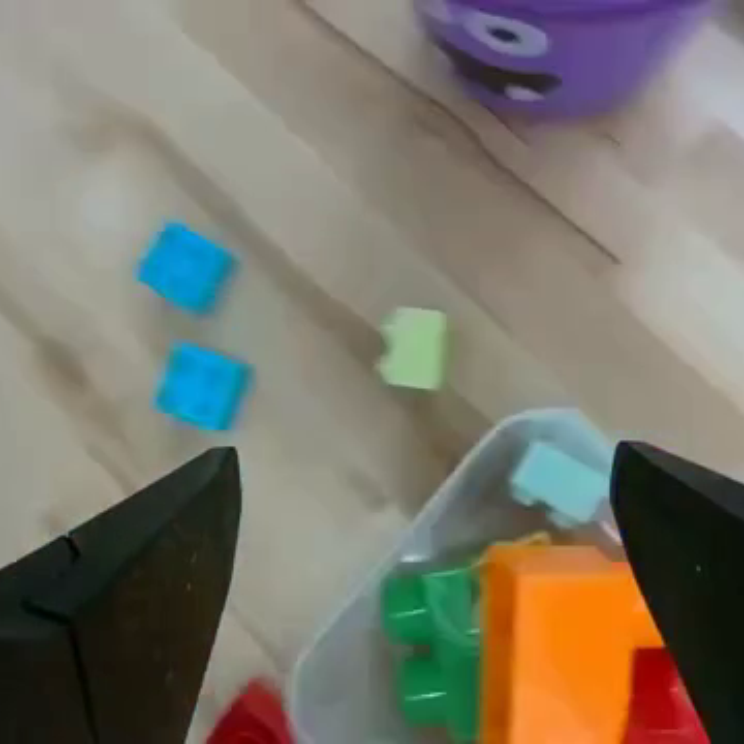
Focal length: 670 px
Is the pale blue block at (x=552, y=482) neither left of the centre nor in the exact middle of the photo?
yes
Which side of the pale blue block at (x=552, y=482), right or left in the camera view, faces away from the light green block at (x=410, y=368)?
right
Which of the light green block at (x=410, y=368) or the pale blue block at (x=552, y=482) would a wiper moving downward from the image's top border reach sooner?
the light green block
